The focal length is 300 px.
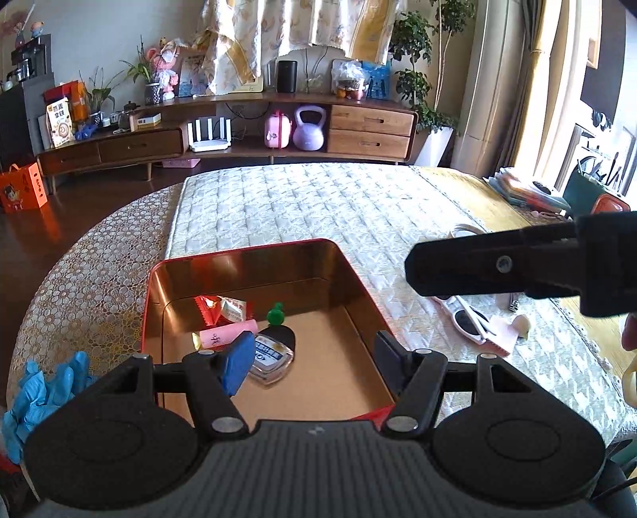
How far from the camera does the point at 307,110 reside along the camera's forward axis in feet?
5.045

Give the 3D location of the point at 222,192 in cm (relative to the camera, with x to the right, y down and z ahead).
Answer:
(-15.6, -12.3, 47.4)

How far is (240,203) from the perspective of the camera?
463 mm

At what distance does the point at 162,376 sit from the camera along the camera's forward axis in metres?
0.082

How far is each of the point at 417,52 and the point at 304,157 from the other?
0.979m

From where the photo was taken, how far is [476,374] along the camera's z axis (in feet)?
0.257

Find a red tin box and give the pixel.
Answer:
[247,255]

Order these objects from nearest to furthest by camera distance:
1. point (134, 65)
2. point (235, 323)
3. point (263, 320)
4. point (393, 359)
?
1. point (393, 359)
2. point (235, 323)
3. point (263, 320)
4. point (134, 65)

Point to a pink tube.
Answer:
[227, 335]

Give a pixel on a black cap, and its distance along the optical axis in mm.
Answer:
(286, 334), 255 mm

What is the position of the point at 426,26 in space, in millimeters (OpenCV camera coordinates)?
(674, -1438, 1270)

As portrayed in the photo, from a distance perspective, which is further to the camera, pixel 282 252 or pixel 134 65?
pixel 134 65

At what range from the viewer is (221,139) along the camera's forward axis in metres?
1.645

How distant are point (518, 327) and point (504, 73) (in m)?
1.811

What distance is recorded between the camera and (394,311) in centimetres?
31.2

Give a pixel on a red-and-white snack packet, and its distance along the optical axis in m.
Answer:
(223, 309), 0.260 m

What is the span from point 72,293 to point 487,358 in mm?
421

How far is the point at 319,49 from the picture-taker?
1.511m

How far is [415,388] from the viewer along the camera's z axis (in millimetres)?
76

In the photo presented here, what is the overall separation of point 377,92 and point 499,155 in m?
0.910

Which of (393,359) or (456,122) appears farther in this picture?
(456,122)
